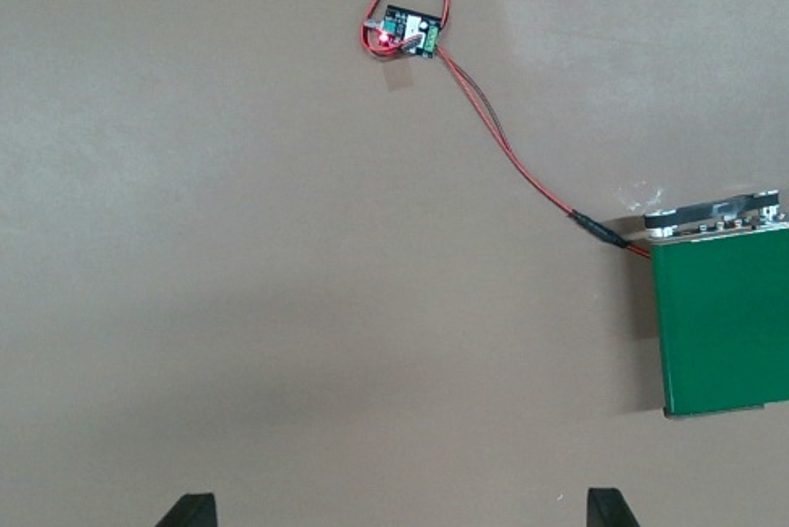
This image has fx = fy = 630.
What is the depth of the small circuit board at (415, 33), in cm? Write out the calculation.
Physical span ≈ 4.9 cm
Edges: (381, 25), (436, 38)
Span in the image = √((436 - 381)² + (38 - 25)²) = 57 px
Distance from the camera = focal length · physical span / span in the image = 630 · 4.9 / 57 = 54.2 cm
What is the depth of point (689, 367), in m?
0.529
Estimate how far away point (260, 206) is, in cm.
58.3
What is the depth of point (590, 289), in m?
0.590
